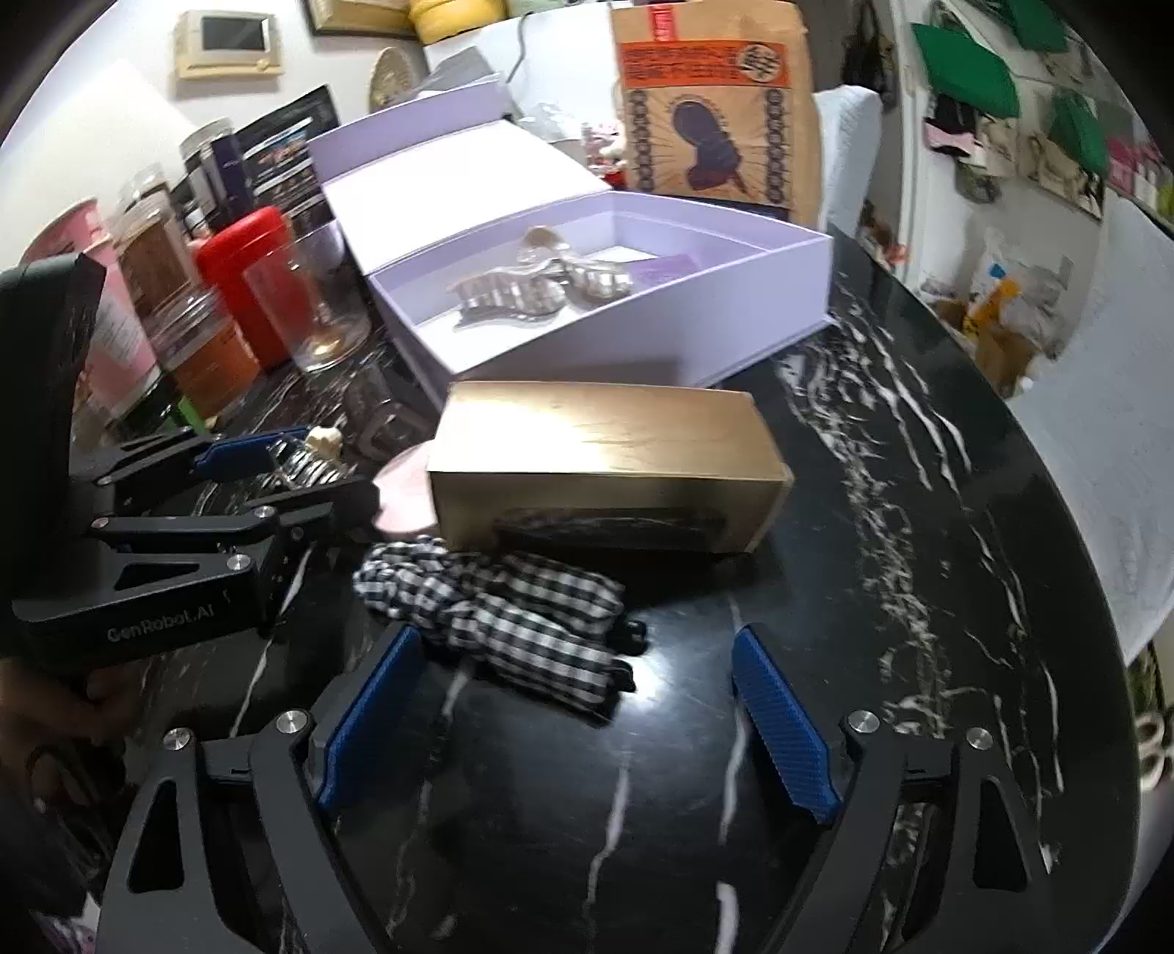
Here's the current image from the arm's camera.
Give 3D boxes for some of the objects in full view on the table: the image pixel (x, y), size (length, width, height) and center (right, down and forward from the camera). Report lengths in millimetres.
gold box: [625, 466], [99, 41, 58], [8, 0, 141] mm

